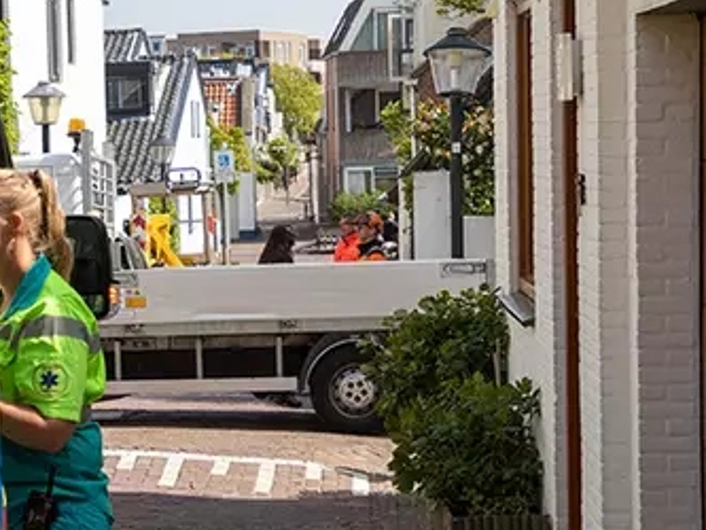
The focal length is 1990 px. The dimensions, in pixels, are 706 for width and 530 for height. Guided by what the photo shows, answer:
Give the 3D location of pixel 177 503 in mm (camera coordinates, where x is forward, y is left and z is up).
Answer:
(12629, 1119, -1518)

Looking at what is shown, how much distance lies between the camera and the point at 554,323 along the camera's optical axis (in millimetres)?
9250

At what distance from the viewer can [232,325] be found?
55.8ft

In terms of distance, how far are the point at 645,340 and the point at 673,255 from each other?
334mm

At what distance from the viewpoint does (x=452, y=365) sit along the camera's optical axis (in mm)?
11669

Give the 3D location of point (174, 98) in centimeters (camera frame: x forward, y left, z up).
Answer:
(6028, 540, 504)

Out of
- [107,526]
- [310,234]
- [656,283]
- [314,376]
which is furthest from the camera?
[310,234]

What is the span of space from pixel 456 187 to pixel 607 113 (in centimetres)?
947

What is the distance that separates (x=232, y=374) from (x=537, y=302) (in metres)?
7.53

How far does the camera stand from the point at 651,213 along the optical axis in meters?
7.47

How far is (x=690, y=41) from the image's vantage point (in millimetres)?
7457

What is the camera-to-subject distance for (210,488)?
43.8ft

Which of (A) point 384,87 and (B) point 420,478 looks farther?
(A) point 384,87

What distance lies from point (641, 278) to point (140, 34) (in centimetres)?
5452

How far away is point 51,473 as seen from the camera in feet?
16.7

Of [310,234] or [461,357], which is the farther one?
[310,234]

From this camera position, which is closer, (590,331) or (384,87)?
(590,331)

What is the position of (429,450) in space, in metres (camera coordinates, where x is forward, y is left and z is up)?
(9.84, -0.38, -0.91)

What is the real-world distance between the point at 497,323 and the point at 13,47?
15.9 meters

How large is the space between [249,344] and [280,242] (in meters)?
5.39

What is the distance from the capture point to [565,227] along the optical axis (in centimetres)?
914

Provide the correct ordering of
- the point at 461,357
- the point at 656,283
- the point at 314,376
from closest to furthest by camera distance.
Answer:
the point at 656,283
the point at 461,357
the point at 314,376

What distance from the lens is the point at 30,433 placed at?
4.90 m
